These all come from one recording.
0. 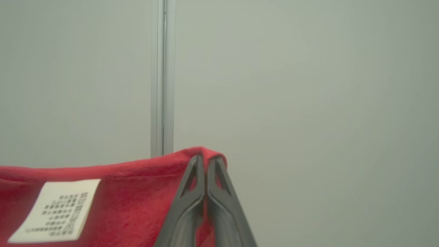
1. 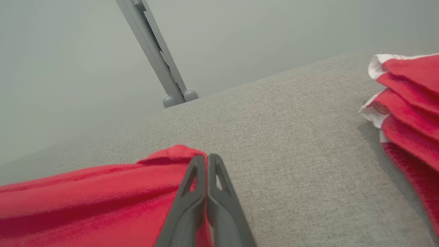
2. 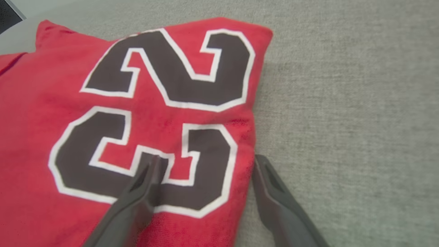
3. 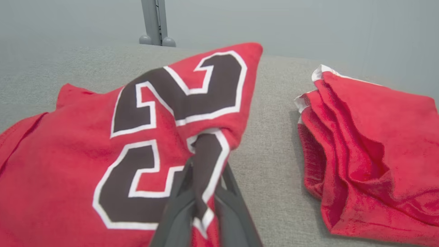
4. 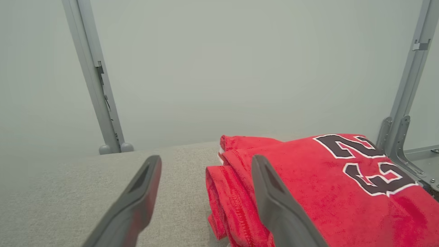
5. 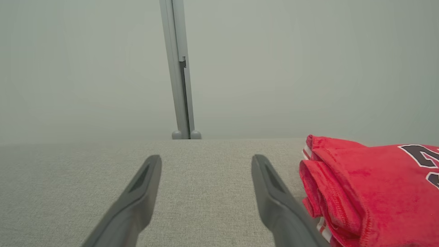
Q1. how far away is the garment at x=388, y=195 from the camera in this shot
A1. Estimated at 0.245 meters.

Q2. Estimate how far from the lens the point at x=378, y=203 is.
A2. It's about 0.237 meters away.

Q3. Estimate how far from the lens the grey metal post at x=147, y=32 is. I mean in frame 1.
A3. Its depth is about 0.597 meters.

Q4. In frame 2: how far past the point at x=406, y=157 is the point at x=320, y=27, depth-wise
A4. About 0.059 meters.

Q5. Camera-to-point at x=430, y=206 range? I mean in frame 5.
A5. Around 0.236 meters.

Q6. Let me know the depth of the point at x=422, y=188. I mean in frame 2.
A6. The point at x=422, y=188 sits about 0.083 meters away.

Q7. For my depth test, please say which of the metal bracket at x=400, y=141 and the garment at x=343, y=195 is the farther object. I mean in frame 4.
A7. The farther one is the metal bracket.

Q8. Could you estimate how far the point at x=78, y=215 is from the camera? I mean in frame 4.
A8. That's 0.248 meters.

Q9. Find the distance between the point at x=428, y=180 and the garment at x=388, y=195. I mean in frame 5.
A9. Close to 0.063 meters.

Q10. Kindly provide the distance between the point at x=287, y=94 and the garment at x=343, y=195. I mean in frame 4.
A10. About 0.589 meters apart.

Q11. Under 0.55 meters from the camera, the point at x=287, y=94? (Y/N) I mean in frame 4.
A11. N

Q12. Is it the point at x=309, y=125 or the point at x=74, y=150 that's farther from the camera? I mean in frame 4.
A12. The point at x=309, y=125 sits farther back.

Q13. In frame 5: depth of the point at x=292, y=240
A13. Around 0.067 meters.

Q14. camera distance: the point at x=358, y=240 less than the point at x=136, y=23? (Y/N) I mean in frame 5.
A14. Y

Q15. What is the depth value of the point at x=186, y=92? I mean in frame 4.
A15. Depth: 0.706 meters.

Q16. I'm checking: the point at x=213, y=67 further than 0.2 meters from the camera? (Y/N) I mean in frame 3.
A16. N

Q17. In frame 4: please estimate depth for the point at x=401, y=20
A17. Roughly 0.738 meters.

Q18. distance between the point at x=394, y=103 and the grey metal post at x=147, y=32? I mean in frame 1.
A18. They're about 0.587 meters apart.

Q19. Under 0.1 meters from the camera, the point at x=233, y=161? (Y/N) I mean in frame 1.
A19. N

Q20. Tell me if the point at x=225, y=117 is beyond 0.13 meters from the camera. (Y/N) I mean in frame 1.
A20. Y

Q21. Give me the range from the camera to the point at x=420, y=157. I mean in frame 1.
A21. I'd say 0.121 meters.

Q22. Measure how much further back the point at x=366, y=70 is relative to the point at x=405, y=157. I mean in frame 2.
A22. It's 0.029 meters farther away.

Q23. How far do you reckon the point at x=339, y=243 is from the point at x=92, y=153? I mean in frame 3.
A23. Close to 0.180 meters.

